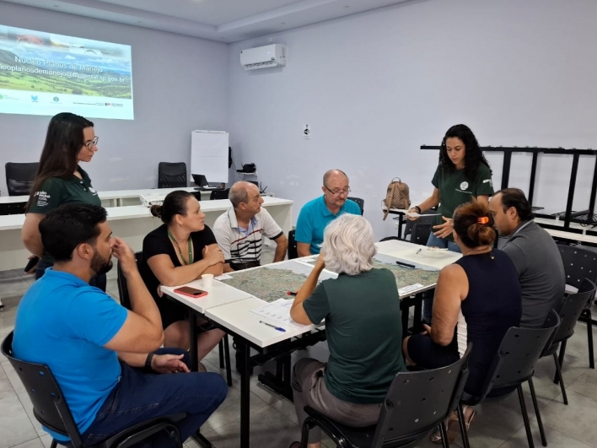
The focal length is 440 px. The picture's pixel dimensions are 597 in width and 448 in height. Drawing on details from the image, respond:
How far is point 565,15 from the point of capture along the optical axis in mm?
4096

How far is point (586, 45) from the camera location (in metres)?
3.99

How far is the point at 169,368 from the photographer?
1.89 m

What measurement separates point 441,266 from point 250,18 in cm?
550

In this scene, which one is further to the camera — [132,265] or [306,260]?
[306,260]

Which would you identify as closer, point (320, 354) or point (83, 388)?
point (83, 388)

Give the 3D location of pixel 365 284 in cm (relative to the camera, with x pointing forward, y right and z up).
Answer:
(163, 25, -23)

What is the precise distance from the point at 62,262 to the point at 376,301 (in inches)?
42.4

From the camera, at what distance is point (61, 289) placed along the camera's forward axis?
1.36 m

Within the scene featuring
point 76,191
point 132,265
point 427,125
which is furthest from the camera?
point 427,125

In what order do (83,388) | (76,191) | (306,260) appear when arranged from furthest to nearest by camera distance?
(306,260) → (76,191) → (83,388)

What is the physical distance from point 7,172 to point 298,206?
13.2 feet

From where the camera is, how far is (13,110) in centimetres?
631

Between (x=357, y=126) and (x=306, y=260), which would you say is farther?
(x=357, y=126)

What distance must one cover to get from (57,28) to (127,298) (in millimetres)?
5966

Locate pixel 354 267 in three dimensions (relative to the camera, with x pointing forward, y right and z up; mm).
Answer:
(1671, 214, -164)

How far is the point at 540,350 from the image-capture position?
1893mm

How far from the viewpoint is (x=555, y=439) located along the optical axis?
2251 millimetres

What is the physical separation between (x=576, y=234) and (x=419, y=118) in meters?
2.34

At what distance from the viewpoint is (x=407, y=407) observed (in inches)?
56.6

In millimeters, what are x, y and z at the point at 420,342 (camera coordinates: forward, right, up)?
(2121, 592, -577)

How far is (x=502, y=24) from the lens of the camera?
14.9 ft

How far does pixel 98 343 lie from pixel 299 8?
564cm
